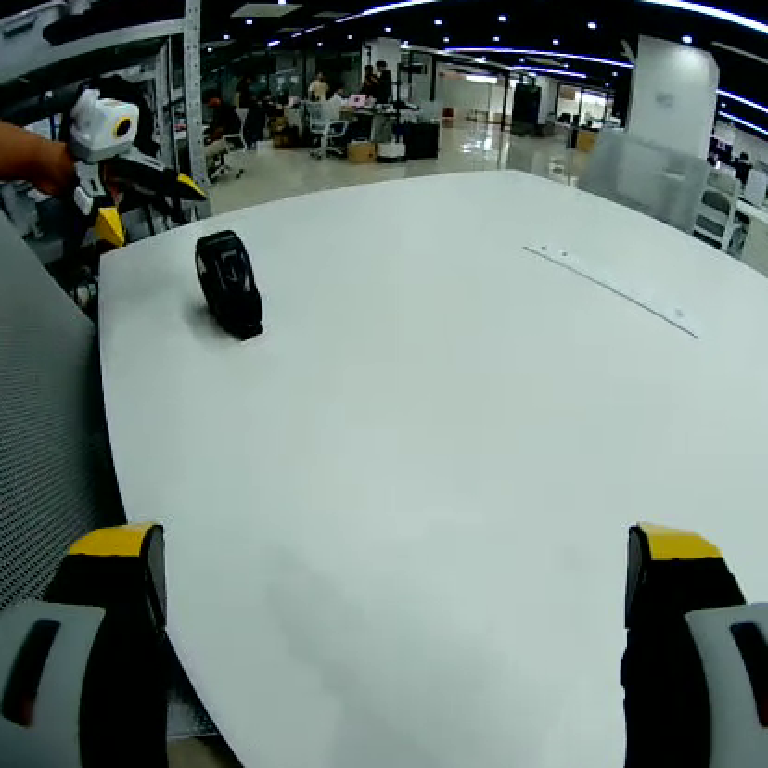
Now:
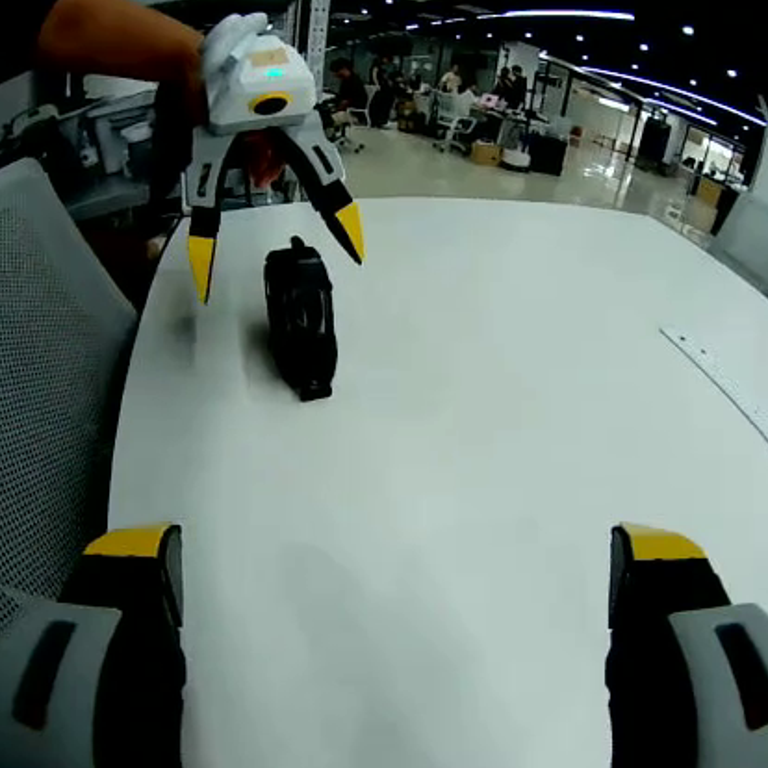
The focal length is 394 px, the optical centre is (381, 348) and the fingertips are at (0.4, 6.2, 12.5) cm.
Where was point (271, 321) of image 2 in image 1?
[207, 295]
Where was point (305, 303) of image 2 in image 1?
[232, 262]
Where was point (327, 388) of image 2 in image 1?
[260, 326]
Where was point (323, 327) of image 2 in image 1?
[247, 282]
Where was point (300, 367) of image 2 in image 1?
[236, 318]
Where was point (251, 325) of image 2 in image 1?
[192, 305]
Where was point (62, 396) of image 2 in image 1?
[48, 403]
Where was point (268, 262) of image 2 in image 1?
[197, 248]
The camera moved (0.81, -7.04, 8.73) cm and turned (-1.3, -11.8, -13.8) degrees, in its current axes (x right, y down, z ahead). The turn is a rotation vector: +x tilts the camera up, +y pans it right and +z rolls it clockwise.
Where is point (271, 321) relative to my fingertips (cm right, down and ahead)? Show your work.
Same point in image 1: (207, 295)
Lens distortion: too large to triangulate
Estimated depth ≈ 30.4 cm
Right of the camera ≈ -8.7 cm
Down from the camera ≈ -2.1 cm
From the fingertips = (right, down, depth) − fingertips = (-8.7, -2.1, 30.4) − (0.4, 6.2, 12.5) = (-9.1, -8.3, 17.9) cm
Would closing now pinch that exact spot? no
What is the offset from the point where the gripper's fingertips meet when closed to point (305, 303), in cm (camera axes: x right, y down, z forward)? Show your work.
Same point in image 1: (232, 262)
Lens distortion: too large to triangulate
Estimated depth ≈ 27.3 cm
Right of the camera ≈ -5.4 cm
Down from the camera ≈ -3.2 cm
From the fingertips = (right, down, depth) − fingertips = (-5.4, -3.2, 27.3) − (0.4, 6.2, 12.5) = (-5.8, -9.4, 14.8) cm
Would closing now pinch that exact spot? no
